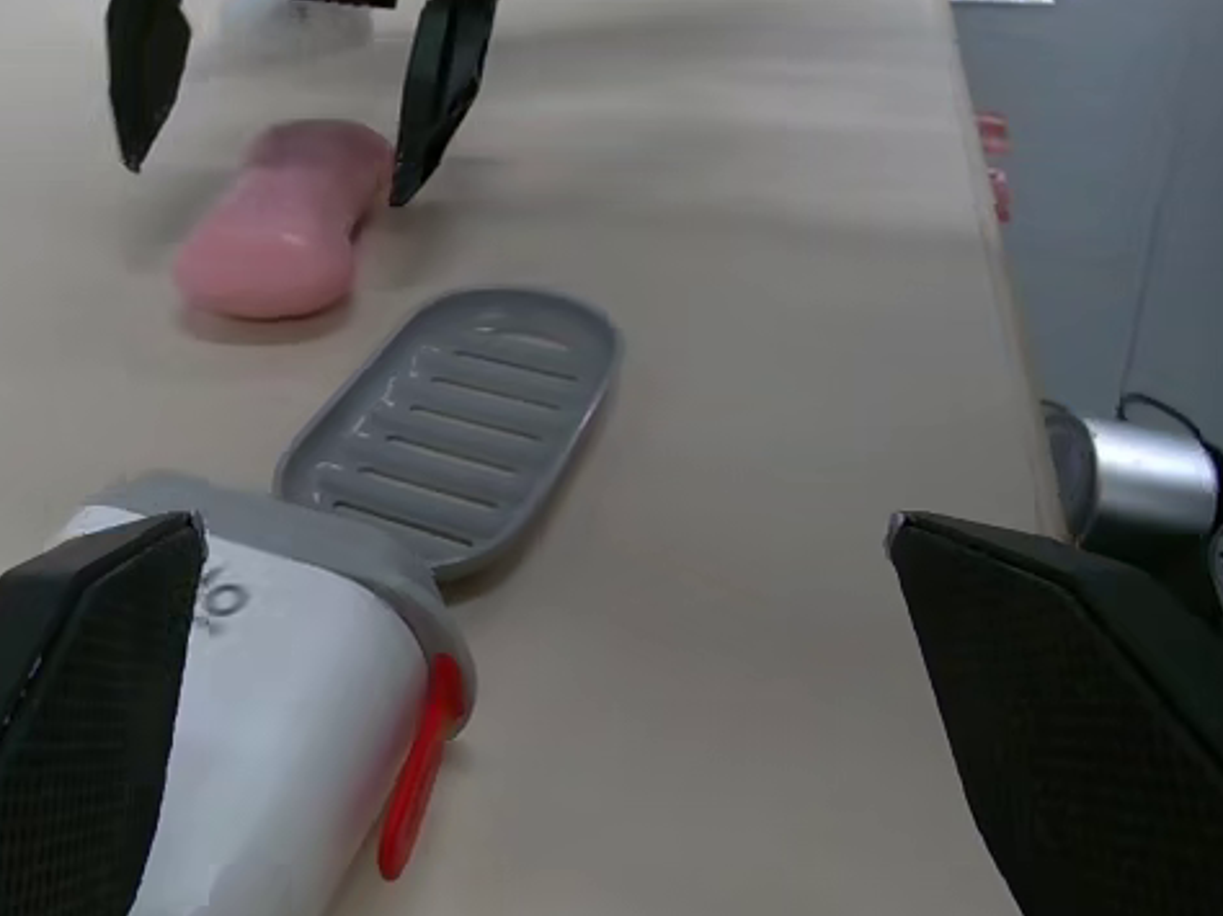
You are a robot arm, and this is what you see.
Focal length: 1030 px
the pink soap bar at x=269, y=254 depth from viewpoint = 0.252 m
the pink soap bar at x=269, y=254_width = 0.035 m
